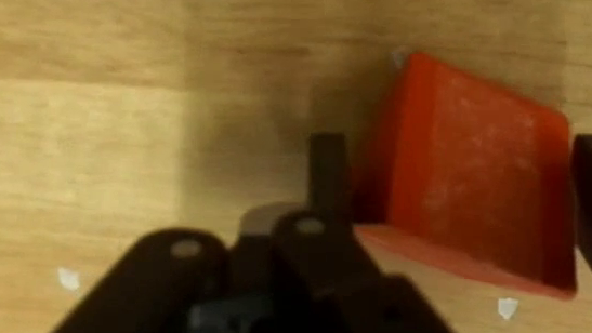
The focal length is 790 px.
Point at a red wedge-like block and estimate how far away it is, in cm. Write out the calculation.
Location: (488, 174)
Edges: (370, 137), (574, 218)
Span in pixels = √((574 - 370)² + (218 - 137)²) = 219 px
Actual span ≈ 4.5 cm
Depth = focal length · actual span / span in pixels = 790 · 4.5 / 219 = 16.2 cm
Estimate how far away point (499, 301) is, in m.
0.196
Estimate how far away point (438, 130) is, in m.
0.160
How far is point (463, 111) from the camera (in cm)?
16.4
